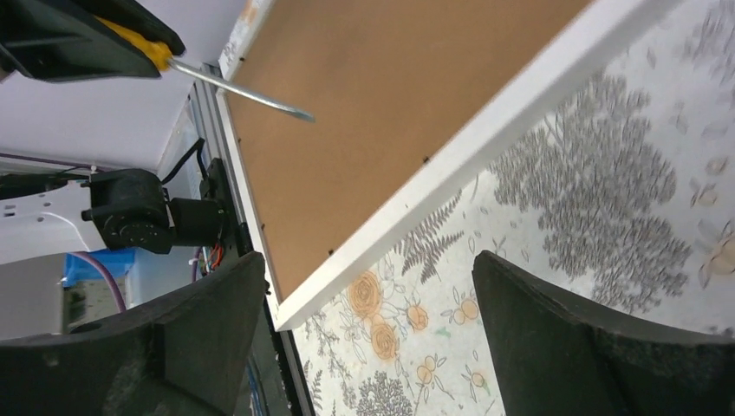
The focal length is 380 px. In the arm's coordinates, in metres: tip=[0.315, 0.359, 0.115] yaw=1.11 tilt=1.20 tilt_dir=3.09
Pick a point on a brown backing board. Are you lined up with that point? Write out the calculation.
Brown backing board: at (389, 65)
Spot straight below the gripper: (505, 260)
Error right in the image ≈ -0.071 m
Error up in the image ≈ 0.147 m
Image right, in the arm's axes = (cos(yaw), sin(yaw)) = (cos(1.11), sin(1.11)) = (0.445, 0.896)
Image up, in the arm's axes = (-sin(yaw), cos(yaw)) = (-0.896, 0.445)
Move = error right * image right + error up * image up = -0.071 * (0.445, 0.896) + 0.147 * (-0.896, 0.445) = (-0.163, 0.002) m
New position = tip + move = (0.315, 0.359) + (-0.163, 0.002) = (0.152, 0.361) m
Length of the move = sqrt((-0.163)^2 + 0.002^2) = 0.163 m
Lined up (within 0.02 m)? 0.163 >= 0.02, so no
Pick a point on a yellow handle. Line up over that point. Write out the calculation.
Yellow handle: at (157, 51)
Spot straight below the gripper: (505, 260)
Error right in the image ≈ -0.118 m
Error up in the image ≈ 0.119 m
Image right, in the arm's axes = (cos(yaw), sin(yaw)) = (cos(1.11), sin(1.11)) = (0.445, 0.896)
Image up, in the arm's axes = (-sin(yaw), cos(yaw)) = (-0.896, 0.445)
Move = error right * image right + error up * image up = -0.118 * (0.445, 0.896) + 0.119 * (-0.896, 0.445) = (-0.159, -0.053) m
New position = tip + move = (0.315, 0.359) + (-0.159, -0.053) = (0.156, 0.306) m
Length of the move = sqrt((-0.159)^2 + (-0.053)^2) = 0.168 m
Lined up already (within 0.02 m)? 0.168 >= 0.02, so no
